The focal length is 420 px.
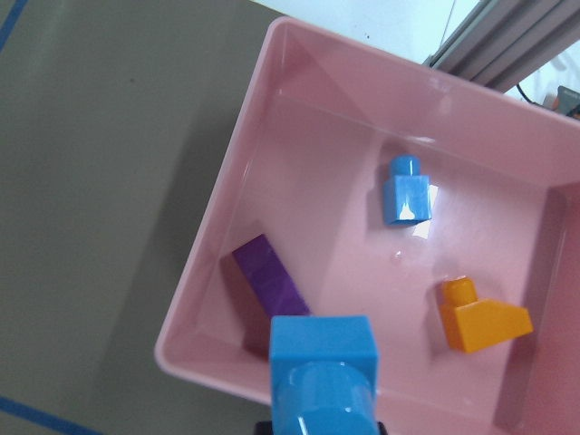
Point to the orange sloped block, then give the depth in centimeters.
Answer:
(482, 323), 34.9 centimeters

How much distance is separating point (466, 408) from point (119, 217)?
1.137ft

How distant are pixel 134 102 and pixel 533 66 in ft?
1.09

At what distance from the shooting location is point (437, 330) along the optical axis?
1.238ft

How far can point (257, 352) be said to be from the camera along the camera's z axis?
35.8cm

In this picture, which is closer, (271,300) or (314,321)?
(314,321)

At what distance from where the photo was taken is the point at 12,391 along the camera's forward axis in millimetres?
338

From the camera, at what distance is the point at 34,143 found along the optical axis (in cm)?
36.4

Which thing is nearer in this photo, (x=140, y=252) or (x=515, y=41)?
(x=515, y=41)

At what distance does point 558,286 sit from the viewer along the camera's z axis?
38.9 centimetres

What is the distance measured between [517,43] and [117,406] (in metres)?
0.42

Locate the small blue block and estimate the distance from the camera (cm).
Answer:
[406,191], 36.5 cm

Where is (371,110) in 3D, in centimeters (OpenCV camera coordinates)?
(7.5, -10.3, 39.5)

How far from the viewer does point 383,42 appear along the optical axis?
515mm

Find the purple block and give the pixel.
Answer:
(272, 286)

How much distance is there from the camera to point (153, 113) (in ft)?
1.24

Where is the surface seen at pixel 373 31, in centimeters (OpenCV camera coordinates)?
(10.3, -23.5, 52.4)

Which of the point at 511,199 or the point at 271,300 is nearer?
the point at 271,300

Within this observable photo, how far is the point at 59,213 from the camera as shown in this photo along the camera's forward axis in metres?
0.36

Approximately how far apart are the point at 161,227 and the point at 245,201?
2.97 inches
